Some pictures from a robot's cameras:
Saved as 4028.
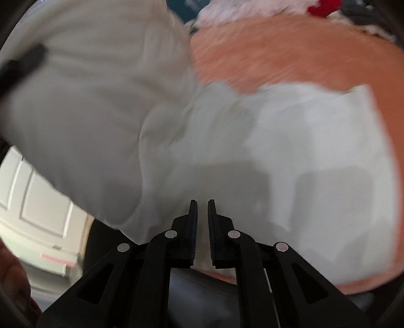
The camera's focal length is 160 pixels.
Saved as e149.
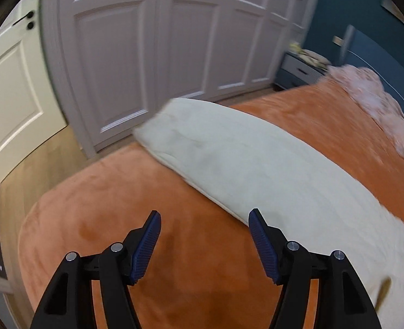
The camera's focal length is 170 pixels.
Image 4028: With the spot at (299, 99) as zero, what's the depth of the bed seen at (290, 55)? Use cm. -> How much farther the bed seen at (290, 55) is than the spot at (299, 99) from the camera: 11.0 cm.
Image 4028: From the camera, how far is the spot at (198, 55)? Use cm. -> By my estimate, the spot at (198, 55) is 56.6 cm from the camera.
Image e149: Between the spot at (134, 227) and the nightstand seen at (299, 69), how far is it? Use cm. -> The vector from the nightstand seen at (299, 69) to the spot at (134, 227) has a length of 166.1 cm.
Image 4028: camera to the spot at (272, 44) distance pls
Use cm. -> The spot at (272, 44) is at a depth of 37.4 cm.
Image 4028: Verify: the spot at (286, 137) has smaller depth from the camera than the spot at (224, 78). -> yes
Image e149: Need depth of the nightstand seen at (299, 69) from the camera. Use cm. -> From the lens, the nightstand seen at (299, 69) is about 115.4 cm away.
